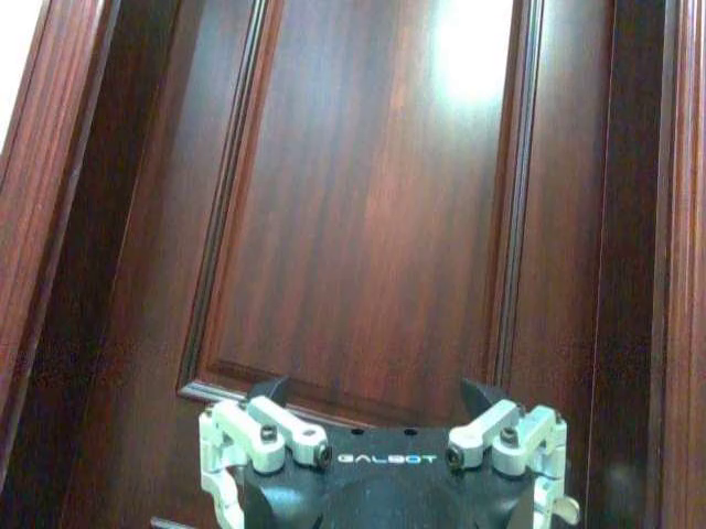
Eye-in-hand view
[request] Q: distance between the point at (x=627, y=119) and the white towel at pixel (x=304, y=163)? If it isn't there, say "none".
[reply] none
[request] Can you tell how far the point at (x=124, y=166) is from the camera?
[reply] Approx. 46.5 centimetres
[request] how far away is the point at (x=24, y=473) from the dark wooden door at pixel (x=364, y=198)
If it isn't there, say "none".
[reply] Approx. 45.4 centimetres
